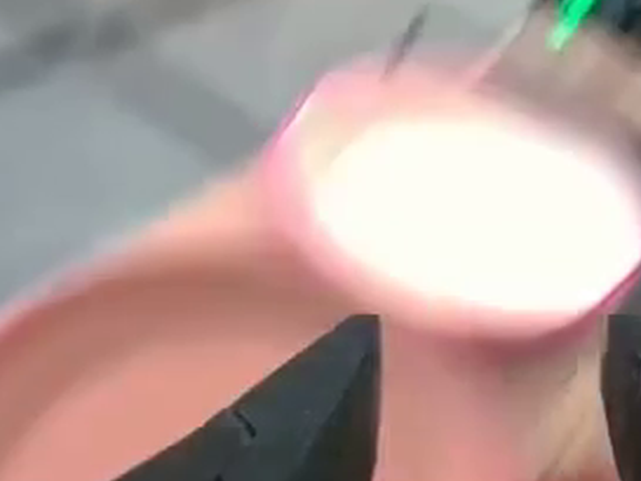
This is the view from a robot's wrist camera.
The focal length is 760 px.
| depth of the spot at (22, 310) | 11 inches |
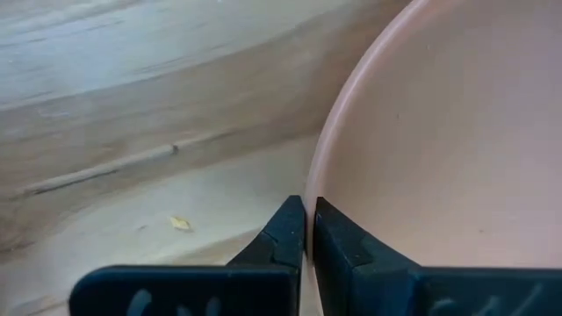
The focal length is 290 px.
| depth of the spot at (409, 17) | 4 inches |
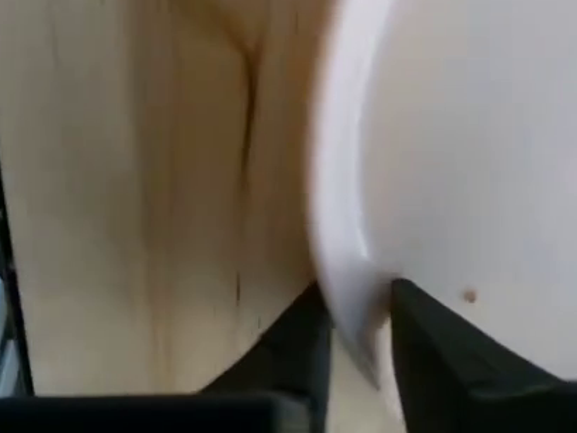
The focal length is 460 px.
| depth of the spot at (212, 294) | 4 inches |
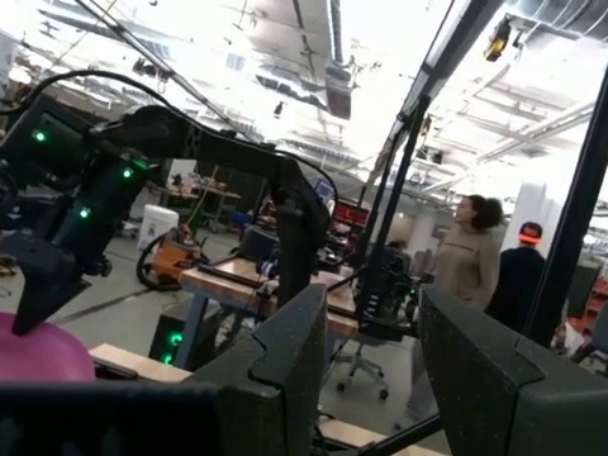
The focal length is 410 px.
| depth of the spot at (164, 62) | 212 inches |
